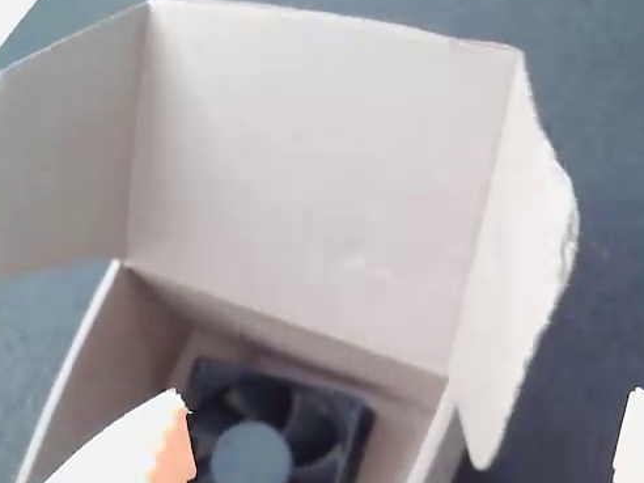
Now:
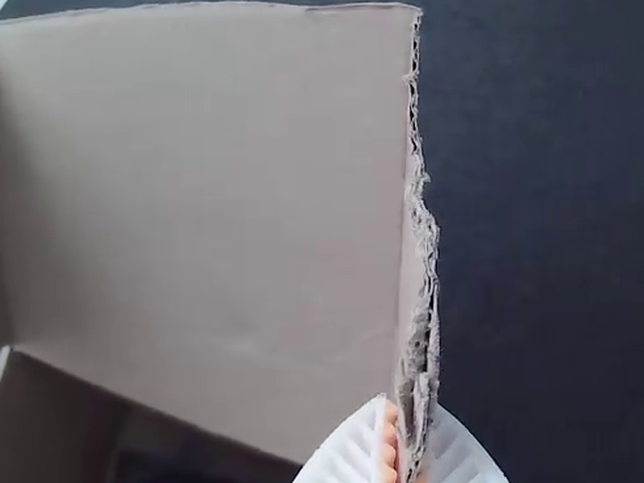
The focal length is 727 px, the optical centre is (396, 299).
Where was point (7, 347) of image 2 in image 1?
[117, 261]
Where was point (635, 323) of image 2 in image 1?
[613, 287]
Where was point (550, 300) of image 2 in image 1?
hidden
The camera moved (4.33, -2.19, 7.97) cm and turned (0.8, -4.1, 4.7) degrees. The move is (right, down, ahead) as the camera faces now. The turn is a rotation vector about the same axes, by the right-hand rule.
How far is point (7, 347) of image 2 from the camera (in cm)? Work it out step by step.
Same point in image 1: (117, 261)
Lens distortion: too large to triangulate
Estimated depth ≈ 23.8 cm
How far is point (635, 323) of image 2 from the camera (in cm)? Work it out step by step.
Same point in image 1: (613, 287)
Lens distortion: too large to triangulate
Estimated depth ≈ 28.4 cm
